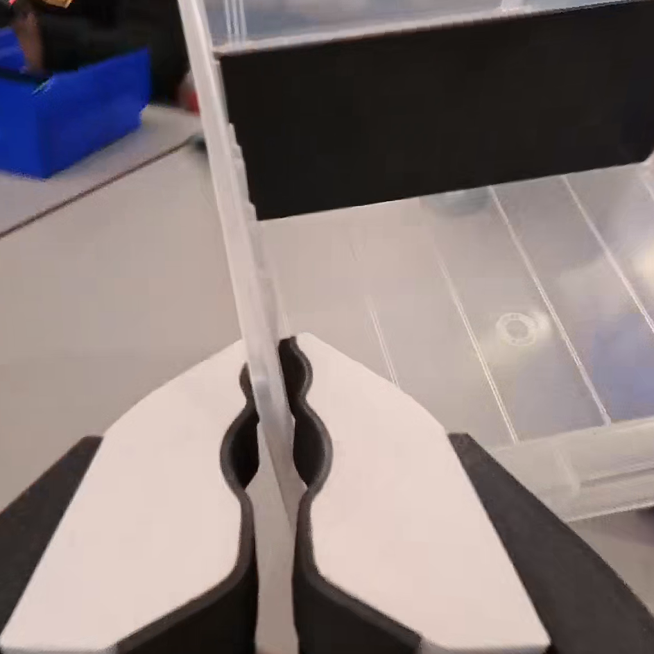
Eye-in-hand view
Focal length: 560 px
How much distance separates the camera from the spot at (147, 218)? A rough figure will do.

57 centimetres

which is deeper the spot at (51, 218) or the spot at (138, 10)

The spot at (138, 10)

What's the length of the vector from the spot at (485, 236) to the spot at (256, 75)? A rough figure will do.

12 centimetres

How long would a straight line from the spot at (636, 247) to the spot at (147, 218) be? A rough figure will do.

46 centimetres

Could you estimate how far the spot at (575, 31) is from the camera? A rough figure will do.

21 centimetres

